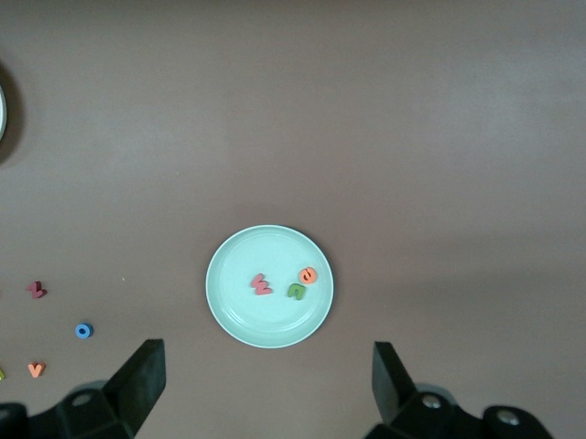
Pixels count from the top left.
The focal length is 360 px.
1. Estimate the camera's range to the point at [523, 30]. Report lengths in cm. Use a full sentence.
The picture puts the point at [523, 30] at a depth of 50.8cm.
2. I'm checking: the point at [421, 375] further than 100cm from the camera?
No
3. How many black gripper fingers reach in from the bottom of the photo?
There are two black gripper fingers.
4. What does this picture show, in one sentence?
A robot gripper is over a plain grey-brown surface with a round turquoise plate holding colourful letter-shaped pieces, and more small pieces lie loose to the left.
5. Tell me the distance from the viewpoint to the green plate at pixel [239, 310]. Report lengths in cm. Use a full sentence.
From the viewpoint of this photo, the green plate at pixel [239, 310] is 57.4cm away.
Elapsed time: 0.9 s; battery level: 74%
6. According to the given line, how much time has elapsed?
The elapsed time is 0.9 s.
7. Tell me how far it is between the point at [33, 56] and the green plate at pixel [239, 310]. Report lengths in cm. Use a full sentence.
The vector from the point at [33, 56] to the green plate at pixel [239, 310] has a length of 50.7cm.
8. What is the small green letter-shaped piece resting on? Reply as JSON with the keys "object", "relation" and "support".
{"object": "green letter-shaped piece", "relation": "on", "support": "round turquoise plate"}
